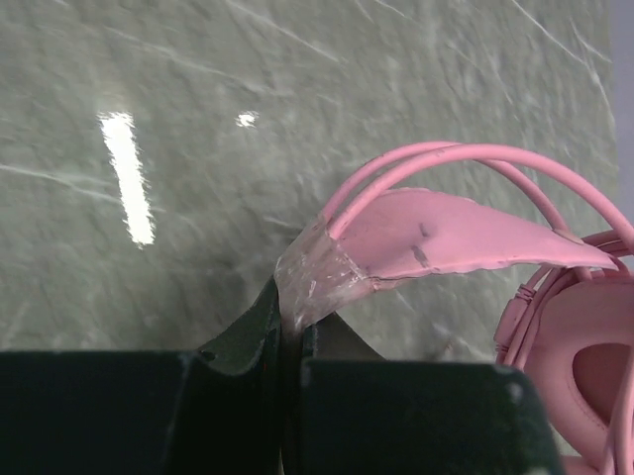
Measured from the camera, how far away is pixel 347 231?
0.11m

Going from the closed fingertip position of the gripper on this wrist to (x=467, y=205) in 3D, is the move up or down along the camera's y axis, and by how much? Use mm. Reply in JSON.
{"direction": "up", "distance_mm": 28}

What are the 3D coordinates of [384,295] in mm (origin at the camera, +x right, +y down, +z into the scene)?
(44, 35, 247)

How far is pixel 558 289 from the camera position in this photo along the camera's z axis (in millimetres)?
157

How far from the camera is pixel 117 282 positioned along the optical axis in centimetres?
16.3

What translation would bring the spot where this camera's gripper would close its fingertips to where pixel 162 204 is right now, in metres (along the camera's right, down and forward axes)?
(-0.062, -0.034, 0.023)

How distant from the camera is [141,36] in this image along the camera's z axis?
165 millimetres

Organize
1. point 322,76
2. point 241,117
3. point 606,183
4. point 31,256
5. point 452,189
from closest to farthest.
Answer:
point 31,256, point 241,117, point 322,76, point 452,189, point 606,183

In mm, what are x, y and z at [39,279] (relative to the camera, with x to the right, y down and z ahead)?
(-107, 15, 148)

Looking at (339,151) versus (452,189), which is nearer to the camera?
(339,151)

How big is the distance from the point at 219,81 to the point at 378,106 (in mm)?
103

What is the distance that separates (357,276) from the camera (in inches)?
3.91

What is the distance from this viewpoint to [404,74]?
252 mm

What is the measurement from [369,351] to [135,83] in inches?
5.95

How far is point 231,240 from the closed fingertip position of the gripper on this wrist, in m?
0.06

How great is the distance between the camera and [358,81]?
232 mm

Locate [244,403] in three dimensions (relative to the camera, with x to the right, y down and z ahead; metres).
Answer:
(-0.009, 0.021, 0.050)

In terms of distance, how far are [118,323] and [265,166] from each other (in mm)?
100

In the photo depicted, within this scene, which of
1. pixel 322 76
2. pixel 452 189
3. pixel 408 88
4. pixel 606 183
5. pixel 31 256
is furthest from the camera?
pixel 606 183

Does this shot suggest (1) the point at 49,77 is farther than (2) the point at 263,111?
No

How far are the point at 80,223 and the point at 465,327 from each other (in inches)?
10.27

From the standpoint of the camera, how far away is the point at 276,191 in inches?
8.01

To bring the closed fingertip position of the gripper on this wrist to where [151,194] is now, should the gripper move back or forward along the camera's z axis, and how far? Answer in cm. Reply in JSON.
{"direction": "forward", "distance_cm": 2.0}

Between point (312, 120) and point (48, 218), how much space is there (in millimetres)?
134

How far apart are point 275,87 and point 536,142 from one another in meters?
0.26

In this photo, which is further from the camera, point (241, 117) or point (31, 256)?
point (241, 117)

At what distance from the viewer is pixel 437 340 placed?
0.28 m
